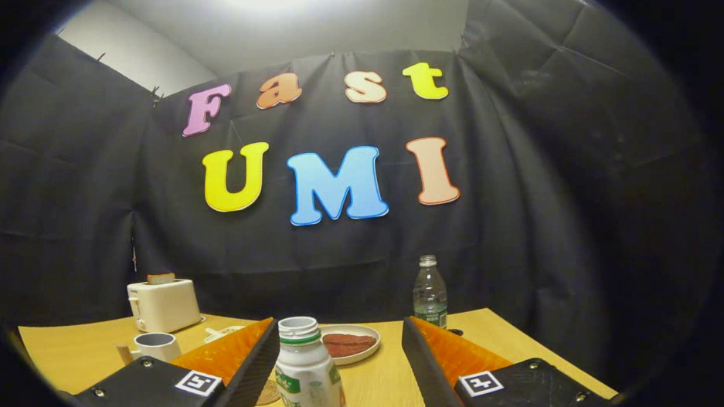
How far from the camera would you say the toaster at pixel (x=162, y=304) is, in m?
0.509 metres
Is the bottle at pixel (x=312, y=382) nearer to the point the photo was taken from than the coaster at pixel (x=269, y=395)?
Yes
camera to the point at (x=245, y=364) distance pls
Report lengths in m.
0.077 metres
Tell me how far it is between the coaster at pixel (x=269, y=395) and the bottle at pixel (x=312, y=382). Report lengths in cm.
20.7 centimetres
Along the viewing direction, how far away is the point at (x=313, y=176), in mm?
920 millimetres
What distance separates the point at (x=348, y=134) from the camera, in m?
0.960 metres
